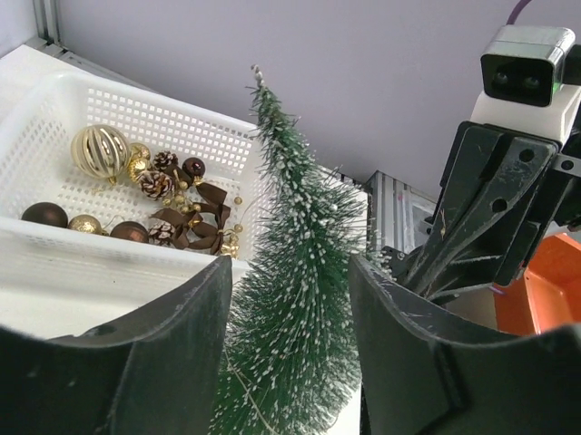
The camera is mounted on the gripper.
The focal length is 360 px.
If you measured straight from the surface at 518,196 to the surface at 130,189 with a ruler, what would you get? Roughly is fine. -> ~497 mm
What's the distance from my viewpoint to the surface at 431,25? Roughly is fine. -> ~577 mm
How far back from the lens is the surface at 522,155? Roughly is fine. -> ~213 mm
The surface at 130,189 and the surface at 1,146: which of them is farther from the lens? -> The surface at 130,189
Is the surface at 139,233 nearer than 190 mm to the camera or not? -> No
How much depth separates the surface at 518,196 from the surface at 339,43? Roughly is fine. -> ~409 mm
